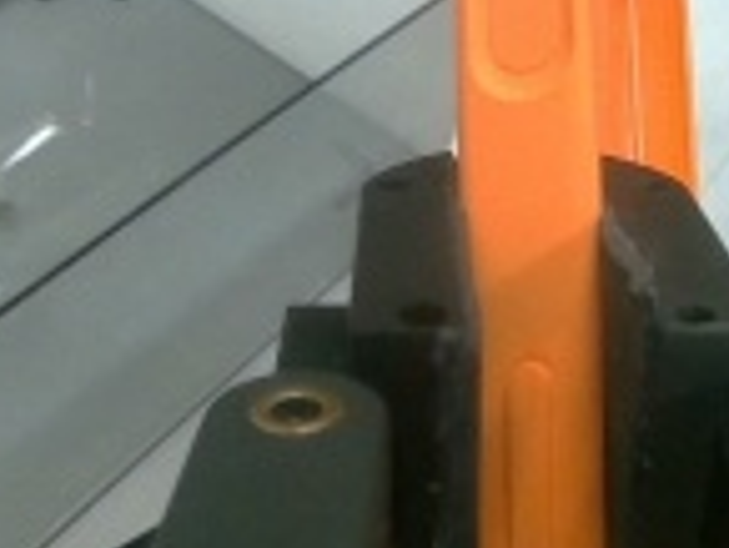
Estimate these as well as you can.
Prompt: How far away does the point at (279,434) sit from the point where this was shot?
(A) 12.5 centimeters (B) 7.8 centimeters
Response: B

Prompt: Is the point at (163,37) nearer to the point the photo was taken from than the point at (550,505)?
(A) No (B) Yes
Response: A

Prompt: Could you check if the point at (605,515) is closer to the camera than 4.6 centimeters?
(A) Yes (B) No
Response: B

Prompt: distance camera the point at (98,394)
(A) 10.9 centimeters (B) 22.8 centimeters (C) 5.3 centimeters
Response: B

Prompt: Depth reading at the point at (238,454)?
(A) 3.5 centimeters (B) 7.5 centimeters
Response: B

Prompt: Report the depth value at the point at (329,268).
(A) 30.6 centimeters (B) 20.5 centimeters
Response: A

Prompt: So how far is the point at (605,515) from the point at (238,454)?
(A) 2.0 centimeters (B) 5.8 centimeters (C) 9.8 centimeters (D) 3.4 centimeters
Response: D

